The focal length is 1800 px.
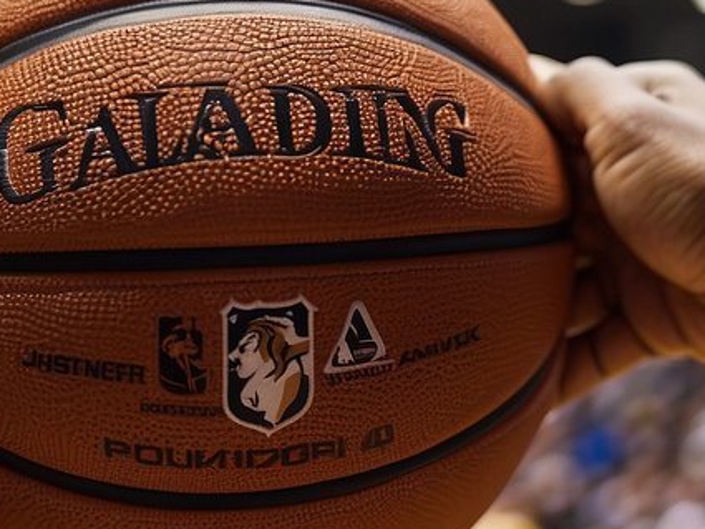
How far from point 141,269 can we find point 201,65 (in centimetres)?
17

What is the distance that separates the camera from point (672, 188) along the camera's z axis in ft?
4.78

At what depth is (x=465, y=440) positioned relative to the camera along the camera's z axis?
149cm

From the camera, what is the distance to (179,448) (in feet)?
4.52

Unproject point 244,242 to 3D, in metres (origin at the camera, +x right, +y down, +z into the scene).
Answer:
(-0.08, -0.02, 1.37)

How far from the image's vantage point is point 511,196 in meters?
1.49

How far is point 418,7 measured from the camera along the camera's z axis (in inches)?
60.7

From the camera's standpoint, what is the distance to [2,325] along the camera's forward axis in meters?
1.39

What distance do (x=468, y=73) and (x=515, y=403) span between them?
283 mm

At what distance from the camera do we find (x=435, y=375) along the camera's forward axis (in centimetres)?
144

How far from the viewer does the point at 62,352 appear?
1.37m

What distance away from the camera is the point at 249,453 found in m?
1.38

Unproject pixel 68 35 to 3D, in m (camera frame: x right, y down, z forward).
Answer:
(-0.23, -0.18, 1.45)

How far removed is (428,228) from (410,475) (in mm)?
202

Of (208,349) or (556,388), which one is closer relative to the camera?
(208,349)

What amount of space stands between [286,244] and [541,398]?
1.07 feet

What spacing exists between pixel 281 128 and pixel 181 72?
0.09 metres

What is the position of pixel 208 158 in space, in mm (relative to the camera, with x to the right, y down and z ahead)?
(-109, -80, 1368)

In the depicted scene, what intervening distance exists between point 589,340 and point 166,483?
0.49m
